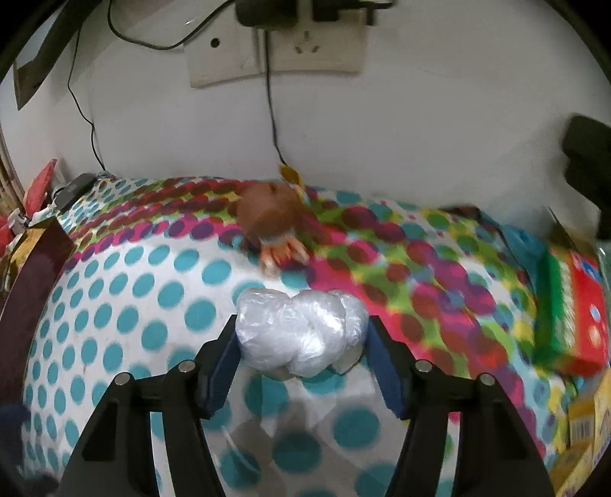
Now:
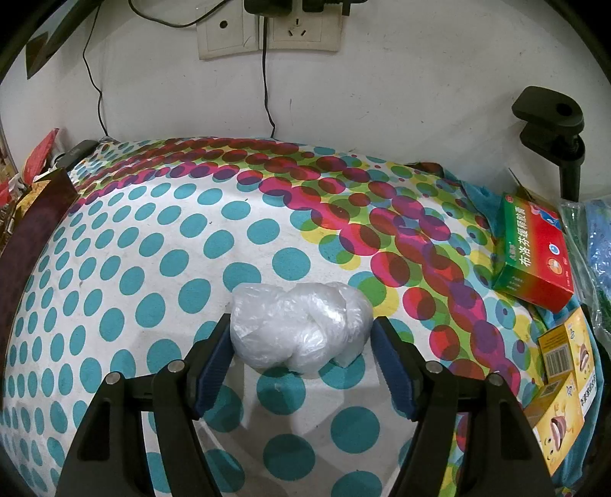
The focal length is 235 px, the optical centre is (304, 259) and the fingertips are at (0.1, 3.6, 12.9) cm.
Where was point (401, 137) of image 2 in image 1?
[436, 178]
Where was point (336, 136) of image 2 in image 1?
[361, 179]
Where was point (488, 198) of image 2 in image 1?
[528, 246]
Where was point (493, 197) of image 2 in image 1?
[533, 243]
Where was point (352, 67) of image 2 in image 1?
[377, 92]
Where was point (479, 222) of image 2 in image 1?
[521, 279]
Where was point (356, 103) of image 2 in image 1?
[383, 137]
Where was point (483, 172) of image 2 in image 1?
[521, 211]
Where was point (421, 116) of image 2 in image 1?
[459, 152]
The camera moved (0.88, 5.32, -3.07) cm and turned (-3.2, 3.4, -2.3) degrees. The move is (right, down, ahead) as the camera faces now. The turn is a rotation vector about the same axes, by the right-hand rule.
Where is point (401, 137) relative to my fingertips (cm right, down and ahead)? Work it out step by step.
Match in image 1: (436, 178)
Lens distortion: too large to triangulate
Depth by eye: about 22.0 cm
Right of the camera: about 10.7 cm
Down from the camera: about -13.6 cm
Offset = (right, down, depth) - fingertips = (10.7, -13.6, 22.0) - (0.1, 3.6, 12.9) = (10.6, -17.2, 9.1) cm
Between the fingers? no
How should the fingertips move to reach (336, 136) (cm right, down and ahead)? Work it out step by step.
Match in image 1: (361, 179)
Lens distortion: too large to triangulate
Depth by eye: about 24.4 cm
Right of the camera: about 3.6 cm
Down from the camera: about -14.2 cm
Offset = (right, down, depth) - fingertips = (3.6, -14.2, 24.4) - (0.1, 3.6, 12.9) = (3.5, -17.8, 11.5) cm
Between the fingers? no
